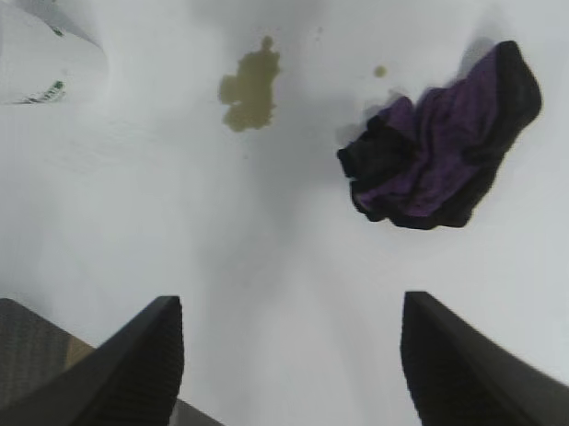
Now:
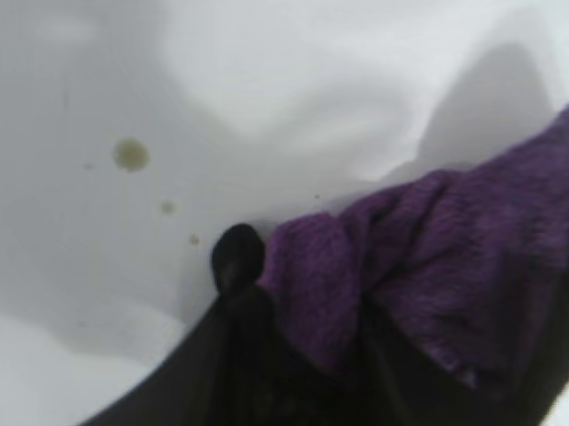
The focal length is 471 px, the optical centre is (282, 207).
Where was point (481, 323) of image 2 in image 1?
[500, 110]
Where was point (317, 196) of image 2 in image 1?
[439, 80]
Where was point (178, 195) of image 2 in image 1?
[383, 85]
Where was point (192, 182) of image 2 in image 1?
[389, 79]
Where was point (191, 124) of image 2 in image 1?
[390, 56]
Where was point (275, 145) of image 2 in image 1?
[422, 61]
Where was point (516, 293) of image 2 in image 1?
[514, 97]
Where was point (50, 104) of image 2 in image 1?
[340, 55]
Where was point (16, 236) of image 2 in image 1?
[320, 107]
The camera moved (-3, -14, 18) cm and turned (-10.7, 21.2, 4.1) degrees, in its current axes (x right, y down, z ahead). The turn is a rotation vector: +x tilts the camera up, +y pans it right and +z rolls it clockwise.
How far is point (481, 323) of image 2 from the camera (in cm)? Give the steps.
Match in image 1: (500, 110)
Lens distortion: small
Corrected for the turn = (500, 110) rotated by (10.7, -21.2, -4.1) degrees = (308, 17)
Parallax in y = 17 - 323 = -306 px
Pixels from centre = 17 - 207 = -190 px
Depth = (focal length × move down - pixels from centre × move ahead) / parallax = (471 × (-14) - (-190) × 18) / (-306) = (-6594 - (-3420)) / (-306) = -3174 / (-306) = 10.4 cm
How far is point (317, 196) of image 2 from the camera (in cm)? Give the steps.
Match in image 1: (439, 80)
Lens distortion: small
Corrected for the turn = (439, 80) rotated by (10.7, -21.2, -4.1) degrees = (251, -17)
Parallax in y = -17 - 196 = -213 px
Pixels from centre = -17 - 207 = -224 px
Depth = (focal length × move down - pixels from centre × move ahead) / parallax = (471 × (-14) - (-224) × 18) / (-213) = (-6594 - (-4032)) / (-213) = -2562 / (-213) = 12.0 cm
